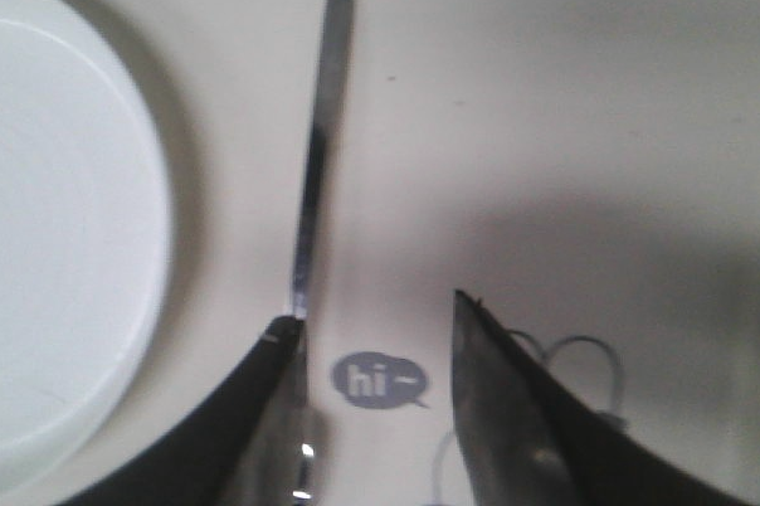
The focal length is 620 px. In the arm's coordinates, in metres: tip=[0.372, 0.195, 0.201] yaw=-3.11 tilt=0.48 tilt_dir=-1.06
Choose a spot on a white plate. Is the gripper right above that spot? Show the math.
White plate: pixel (71, 204)
Spot straight below the gripper: (445, 305)
Gap right in the picture ≈ -0.126 m
Gap up in the picture ≈ 0.036 m
Picture right, in the arm's axes = (cos(yaw), sin(yaw)) = (cos(-3.11), sin(-3.11)) = (-1.000, -0.032)
Picture up, in the arm's axes = (-sin(yaw), cos(yaw)) = (0.032, -1.000)
Move = gap right * picture right + gap up * picture up = -0.126 * (-1.000, -0.032) + 0.036 * (0.032, -1.000) = (0.127, -0.032) m
Target = tip + move = (0.372, 0.195) + (0.127, -0.032) = (0.499, 0.163) m
Length of the move = sqrt(0.127^2 + (-0.032)^2) = 0.131 m
Lined up (within 0.02 m)? 0.131 >= 0.02, so no
